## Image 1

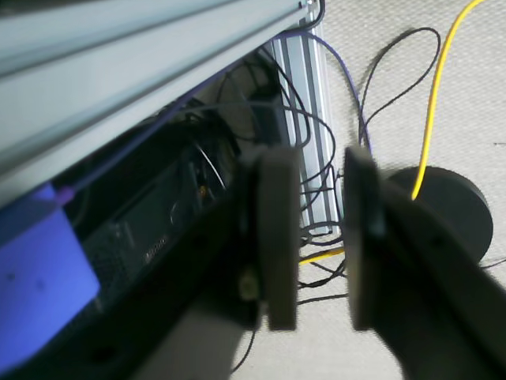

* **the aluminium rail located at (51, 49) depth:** 18.7 cm.
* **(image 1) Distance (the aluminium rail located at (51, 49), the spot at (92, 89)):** 2.5 cm.
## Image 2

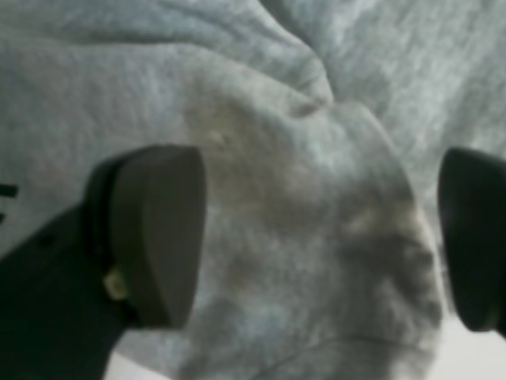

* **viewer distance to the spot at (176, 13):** 16.6 cm.
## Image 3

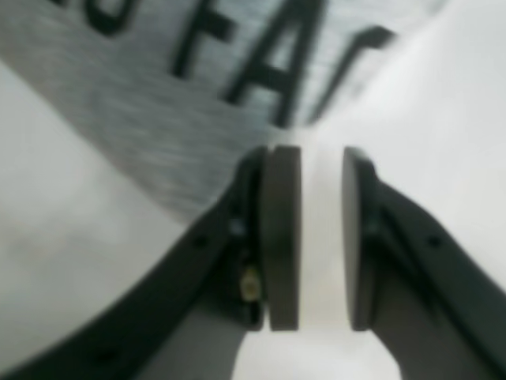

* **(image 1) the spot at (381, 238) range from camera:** 8.7 cm.
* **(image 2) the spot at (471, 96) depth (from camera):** 16.3 cm.
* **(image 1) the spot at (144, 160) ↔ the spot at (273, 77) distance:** 22.1 cm.
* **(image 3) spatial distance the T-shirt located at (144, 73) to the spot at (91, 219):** 6.8 cm.
